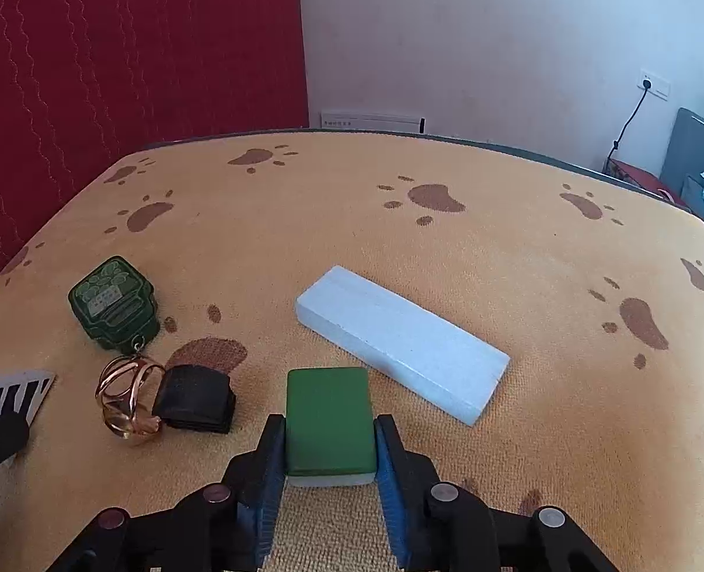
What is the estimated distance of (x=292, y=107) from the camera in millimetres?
1116

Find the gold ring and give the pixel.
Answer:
(130,397)

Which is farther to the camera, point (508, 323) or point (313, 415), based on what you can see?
point (508, 323)

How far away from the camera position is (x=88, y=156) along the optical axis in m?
0.34

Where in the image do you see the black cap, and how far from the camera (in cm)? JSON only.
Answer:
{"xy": [196, 398], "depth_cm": 11.6}

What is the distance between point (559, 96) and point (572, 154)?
0.25m

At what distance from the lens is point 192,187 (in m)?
0.28

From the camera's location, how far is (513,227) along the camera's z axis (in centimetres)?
23.0

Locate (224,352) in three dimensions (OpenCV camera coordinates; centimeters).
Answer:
(-5.8, 2.9, 15.4)

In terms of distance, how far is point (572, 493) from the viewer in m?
0.10

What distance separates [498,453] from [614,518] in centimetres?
6.3

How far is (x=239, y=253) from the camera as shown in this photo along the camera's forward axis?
207 millimetres

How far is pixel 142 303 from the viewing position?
152 millimetres

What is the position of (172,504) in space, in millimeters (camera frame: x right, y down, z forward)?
(-65, 78, 101)

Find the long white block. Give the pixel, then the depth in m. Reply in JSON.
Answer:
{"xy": [403, 341], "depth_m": 0.140}

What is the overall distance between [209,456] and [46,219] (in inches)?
14.18

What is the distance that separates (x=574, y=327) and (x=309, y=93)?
56.20 inches

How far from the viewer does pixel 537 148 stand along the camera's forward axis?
124.8 cm

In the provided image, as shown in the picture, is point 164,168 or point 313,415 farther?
point 164,168

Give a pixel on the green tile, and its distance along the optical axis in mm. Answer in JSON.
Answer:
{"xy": [327, 419], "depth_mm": 110}

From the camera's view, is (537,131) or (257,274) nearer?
(257,274)
